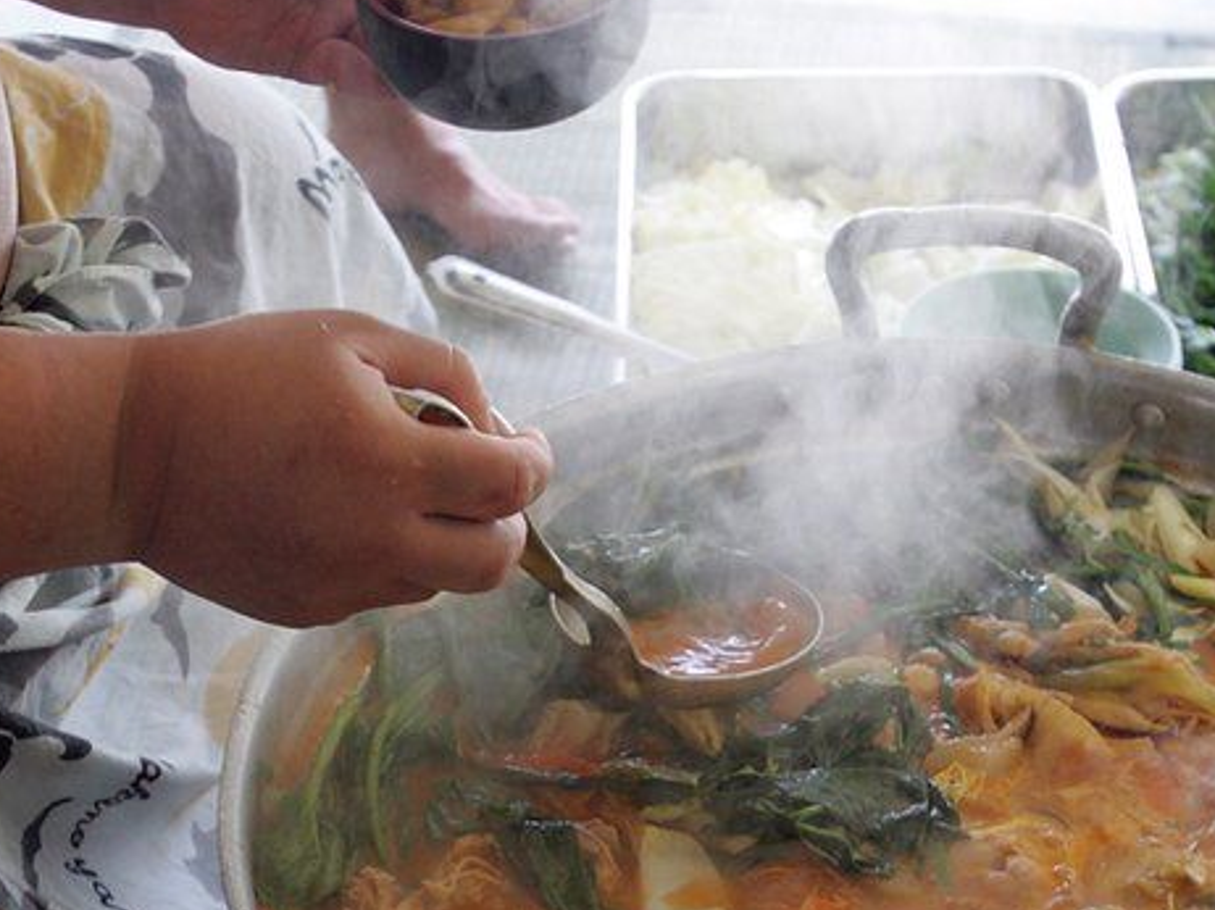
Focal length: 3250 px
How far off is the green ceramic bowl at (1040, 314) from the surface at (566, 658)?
Straight line: 52.9 centimeters.
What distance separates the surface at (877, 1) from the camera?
Maybe 214.1 centimeters.
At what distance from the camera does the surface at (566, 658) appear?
Looks like 128.9 centimeters.
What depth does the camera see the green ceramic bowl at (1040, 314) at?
Its depth is about 170.0 centimeters.
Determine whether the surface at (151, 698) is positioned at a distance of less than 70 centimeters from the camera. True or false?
false
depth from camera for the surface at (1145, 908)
120.0 centimeters from the camera.
